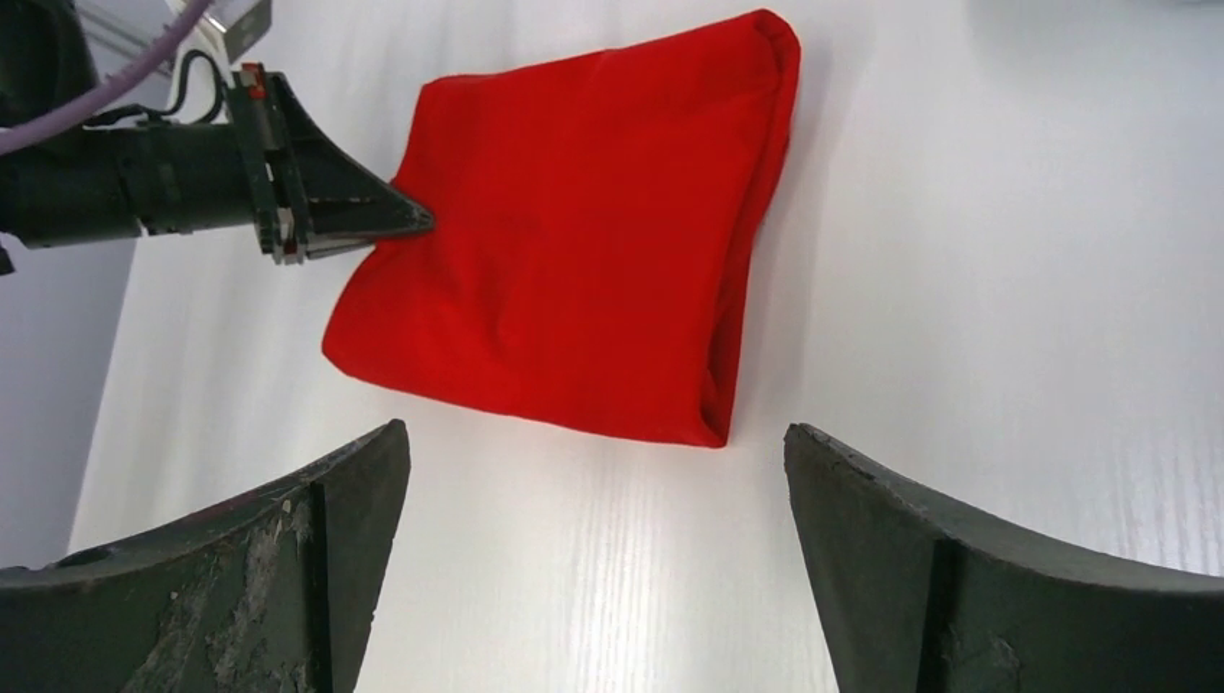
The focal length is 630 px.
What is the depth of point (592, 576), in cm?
30.2
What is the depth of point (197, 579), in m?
0.071
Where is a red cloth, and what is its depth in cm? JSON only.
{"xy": [592, 165], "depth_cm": 33.7}
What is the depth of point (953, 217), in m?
0.251
